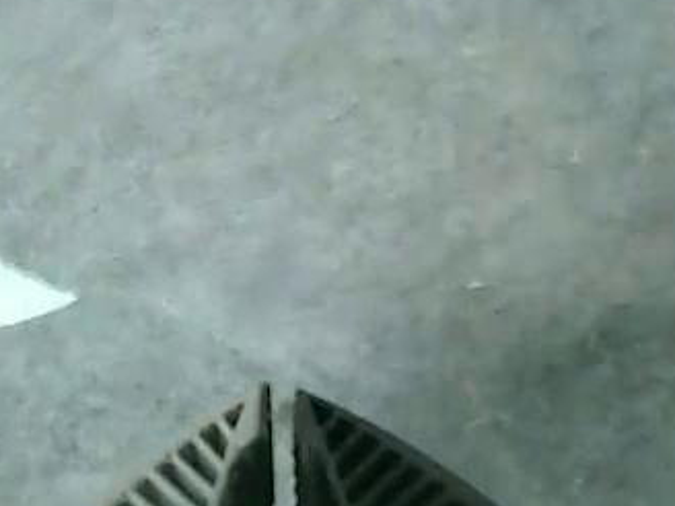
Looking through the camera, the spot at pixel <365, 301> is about 0.198 m away.
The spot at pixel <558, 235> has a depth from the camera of 0.195 m.
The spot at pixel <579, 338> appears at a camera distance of 0.187 m.
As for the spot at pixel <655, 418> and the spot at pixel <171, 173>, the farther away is the spot at pixel <171, 173>.
